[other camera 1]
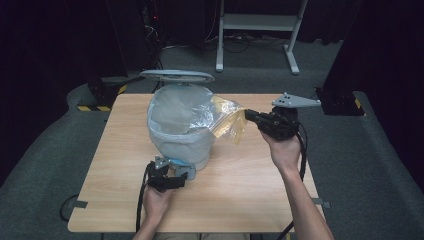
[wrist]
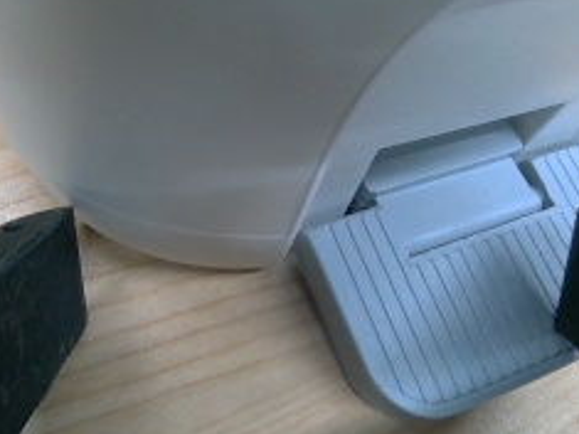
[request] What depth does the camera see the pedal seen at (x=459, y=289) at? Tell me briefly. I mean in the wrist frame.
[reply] Around 9.6 cm.
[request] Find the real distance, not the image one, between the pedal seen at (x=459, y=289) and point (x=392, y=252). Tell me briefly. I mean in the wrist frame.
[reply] roughly 1.4 cm
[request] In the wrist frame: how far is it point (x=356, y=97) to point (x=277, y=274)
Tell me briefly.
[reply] Approximately 5.6 cm.
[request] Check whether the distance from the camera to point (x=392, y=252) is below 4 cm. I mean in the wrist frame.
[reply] no
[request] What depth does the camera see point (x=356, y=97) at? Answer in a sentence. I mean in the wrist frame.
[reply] The depth is 5.9 cm.
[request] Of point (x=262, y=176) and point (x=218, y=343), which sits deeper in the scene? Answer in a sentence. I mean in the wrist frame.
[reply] Point (x=218, y=343) is the more distant one.
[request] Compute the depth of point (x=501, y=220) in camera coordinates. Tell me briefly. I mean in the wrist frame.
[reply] Approximately 9.7 cm.
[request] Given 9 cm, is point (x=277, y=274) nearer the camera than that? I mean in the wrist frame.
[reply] no
